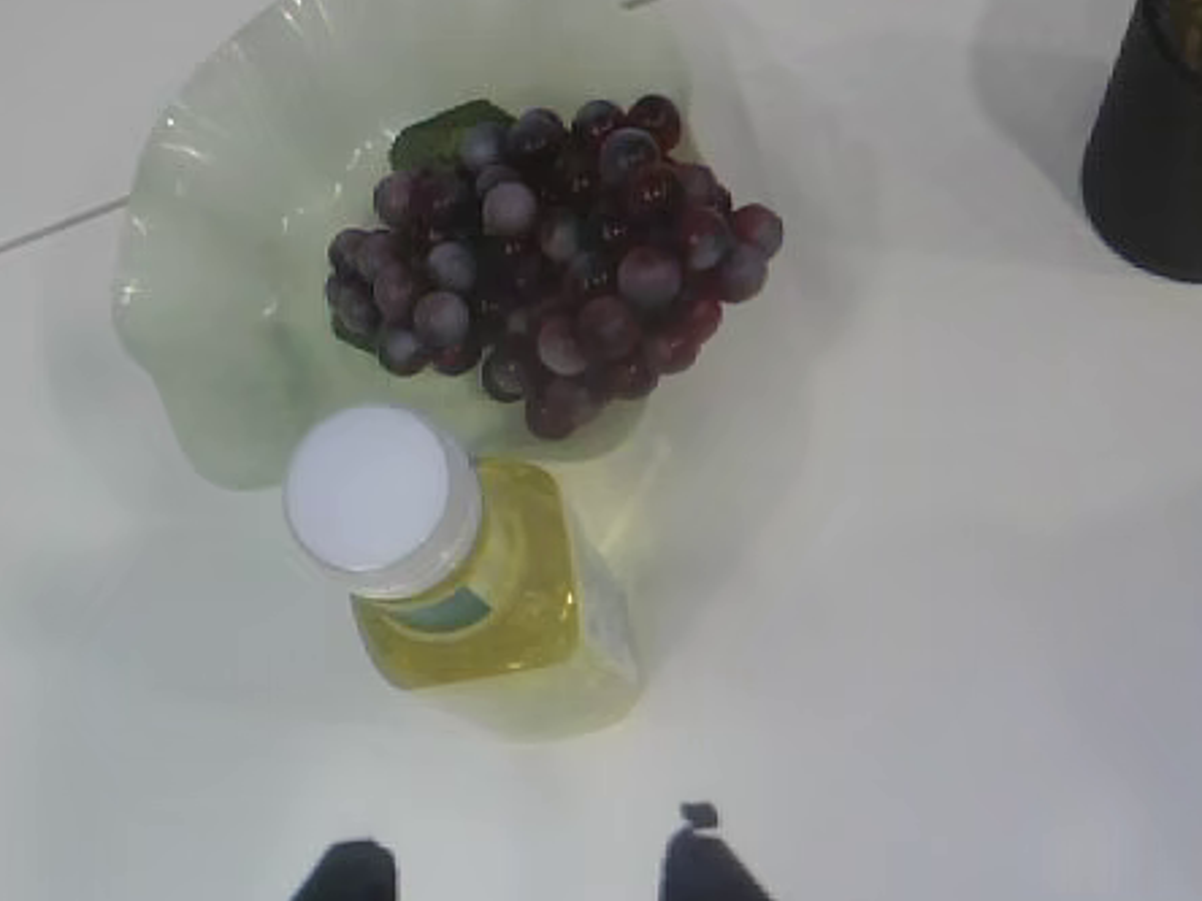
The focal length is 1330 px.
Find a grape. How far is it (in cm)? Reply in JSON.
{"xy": [651, 280], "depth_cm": 39.2}
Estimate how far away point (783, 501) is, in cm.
46.8
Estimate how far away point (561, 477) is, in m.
0.49
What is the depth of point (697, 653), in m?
0.46
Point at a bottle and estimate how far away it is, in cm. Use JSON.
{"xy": [488, 612], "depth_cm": 32.8}
